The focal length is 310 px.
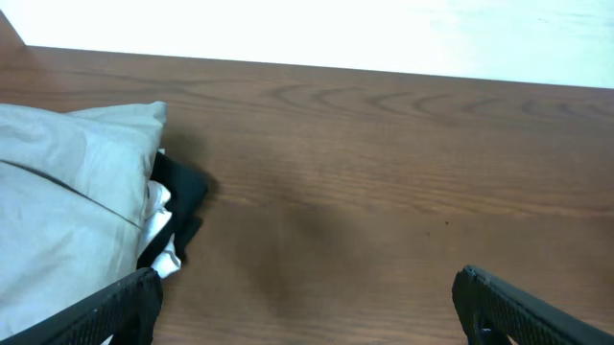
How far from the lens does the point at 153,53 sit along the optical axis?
2.150 feet

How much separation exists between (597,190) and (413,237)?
36.3cm

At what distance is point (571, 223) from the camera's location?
49.5 centimetres

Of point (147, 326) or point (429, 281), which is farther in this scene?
point (429, 281)

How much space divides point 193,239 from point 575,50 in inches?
32.03

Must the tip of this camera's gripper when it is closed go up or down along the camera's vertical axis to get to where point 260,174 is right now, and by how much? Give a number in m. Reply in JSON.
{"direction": "up", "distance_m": 0.031}

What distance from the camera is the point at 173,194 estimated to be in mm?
367

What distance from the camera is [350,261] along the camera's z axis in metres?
0.432

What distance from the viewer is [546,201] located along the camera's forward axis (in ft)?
1.692

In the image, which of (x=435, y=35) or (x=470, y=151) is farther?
(x=435, y=35)

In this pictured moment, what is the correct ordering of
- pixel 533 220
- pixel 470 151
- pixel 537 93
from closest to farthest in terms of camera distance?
pixel 533 220, pixel 470 151, pixel 537 93

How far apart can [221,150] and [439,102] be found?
0.446 metres

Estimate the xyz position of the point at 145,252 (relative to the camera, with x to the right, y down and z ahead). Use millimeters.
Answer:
(-176, 85, 332)

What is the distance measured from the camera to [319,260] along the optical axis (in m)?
0.429

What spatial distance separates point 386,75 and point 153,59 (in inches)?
19.37

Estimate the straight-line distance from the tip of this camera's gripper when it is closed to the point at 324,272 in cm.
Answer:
34.0

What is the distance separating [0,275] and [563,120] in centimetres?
88.4

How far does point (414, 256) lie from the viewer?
0.443m

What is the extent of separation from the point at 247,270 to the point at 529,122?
61.6 centimetres

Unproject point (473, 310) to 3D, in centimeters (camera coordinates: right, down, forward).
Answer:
(4.5, 3.8, 8.5)

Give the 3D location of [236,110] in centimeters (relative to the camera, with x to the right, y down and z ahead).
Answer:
(-13.5, -11.6, 58.0)

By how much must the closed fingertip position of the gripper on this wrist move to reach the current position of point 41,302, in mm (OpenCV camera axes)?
(-205, 66, 143)

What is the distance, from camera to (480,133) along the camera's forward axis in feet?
1.952

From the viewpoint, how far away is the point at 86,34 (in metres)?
0.624

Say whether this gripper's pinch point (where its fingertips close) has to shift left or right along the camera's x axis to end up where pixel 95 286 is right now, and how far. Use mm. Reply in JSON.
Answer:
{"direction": "left", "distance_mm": 172}

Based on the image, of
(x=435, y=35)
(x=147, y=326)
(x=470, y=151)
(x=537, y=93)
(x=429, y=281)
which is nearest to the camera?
(x=147, y=326)

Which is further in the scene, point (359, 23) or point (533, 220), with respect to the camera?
point (359, 23)
